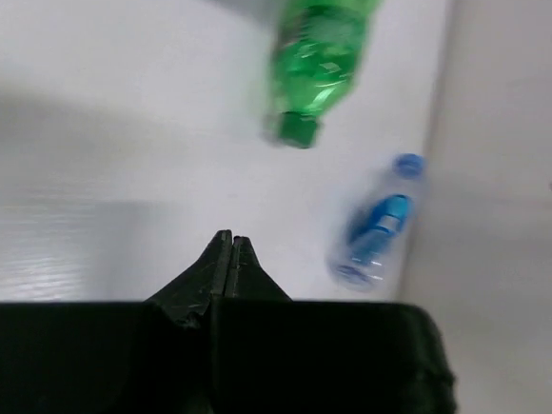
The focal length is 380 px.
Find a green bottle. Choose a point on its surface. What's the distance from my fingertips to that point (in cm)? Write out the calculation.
Where the fingertips would meet: pixel (232, 244), depth ≈ 14.9 cm
Green bottle: pixel (326, 17), depth ≈ 28.5 cm
Ahead = object depth - fingertip depth = 28.5 - 14.9 = 13.6 cm
Right of the fingertips ≈ 6.7 cm
Down from the fingertips ≈ -15.8 cm
Straight-line distance = √(ahead² + right² + down²) = √(13.6² + 6.7² + (-15.8)²) = 21.9 cm
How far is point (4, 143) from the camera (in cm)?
17.6
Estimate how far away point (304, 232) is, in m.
0.38
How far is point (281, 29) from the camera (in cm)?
30.5
